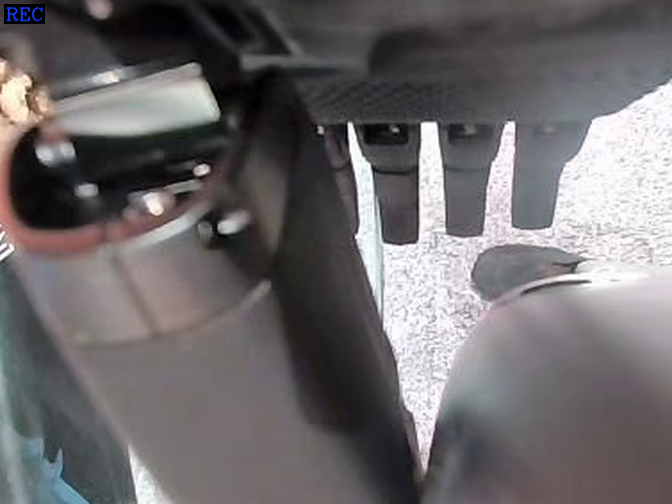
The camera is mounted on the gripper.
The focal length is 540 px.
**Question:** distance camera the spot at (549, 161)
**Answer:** About 10.5 cm.

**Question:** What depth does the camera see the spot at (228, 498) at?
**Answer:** About 7.4 cm.

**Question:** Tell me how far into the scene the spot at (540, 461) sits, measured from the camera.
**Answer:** About 9.3 cm.

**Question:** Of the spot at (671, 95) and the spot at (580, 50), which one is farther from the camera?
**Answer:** The spot at (671, 95).

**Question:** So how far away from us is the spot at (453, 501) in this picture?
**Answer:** About 9.1 cm.

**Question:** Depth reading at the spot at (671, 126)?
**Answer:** About 55.0 cm.

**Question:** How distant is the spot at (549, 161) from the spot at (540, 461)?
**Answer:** About 5.9 cm.

